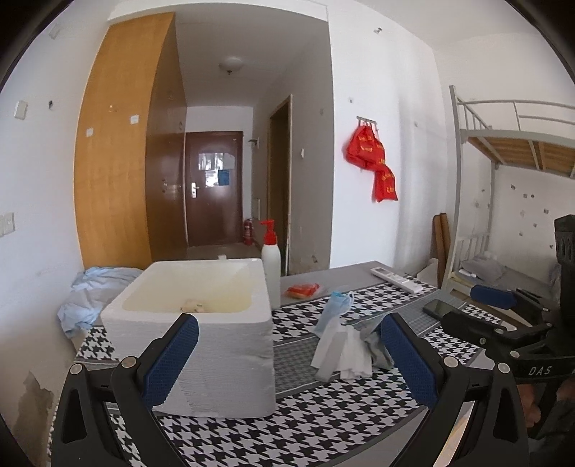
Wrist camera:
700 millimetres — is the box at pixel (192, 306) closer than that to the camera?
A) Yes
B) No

A)

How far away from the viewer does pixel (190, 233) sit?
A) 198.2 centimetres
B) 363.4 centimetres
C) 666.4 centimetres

B)

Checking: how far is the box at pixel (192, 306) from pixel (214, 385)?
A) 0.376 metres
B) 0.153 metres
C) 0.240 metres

B)

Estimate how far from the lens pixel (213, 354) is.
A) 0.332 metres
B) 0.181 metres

B)

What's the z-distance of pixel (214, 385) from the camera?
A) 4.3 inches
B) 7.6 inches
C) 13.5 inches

B)

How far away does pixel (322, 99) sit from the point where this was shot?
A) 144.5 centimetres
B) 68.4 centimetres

A)

